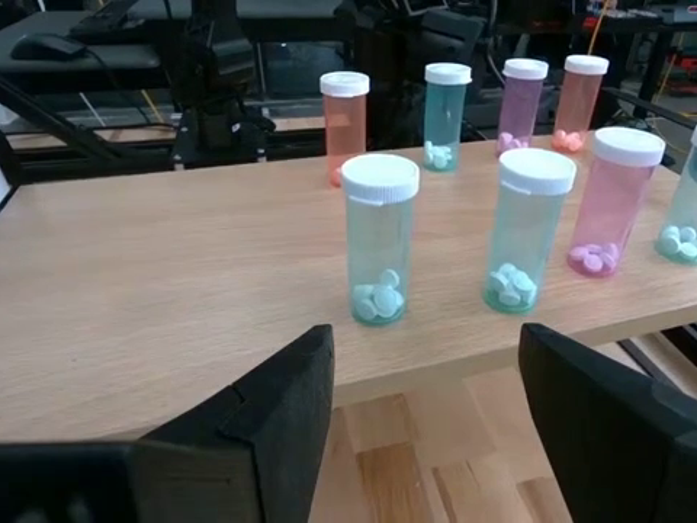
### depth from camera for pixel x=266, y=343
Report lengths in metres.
I'd say 0.179 metres.

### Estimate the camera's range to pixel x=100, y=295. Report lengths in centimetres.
Roughly 20.5 centimetres from the viewpoint.

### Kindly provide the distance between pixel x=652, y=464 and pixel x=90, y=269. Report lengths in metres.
0.227 metres or so.

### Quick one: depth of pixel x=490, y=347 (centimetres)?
About 17.2 centimetres.

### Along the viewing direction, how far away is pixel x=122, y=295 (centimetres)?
Close to 20.5 centimetres.

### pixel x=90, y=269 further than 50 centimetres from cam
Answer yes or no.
No.

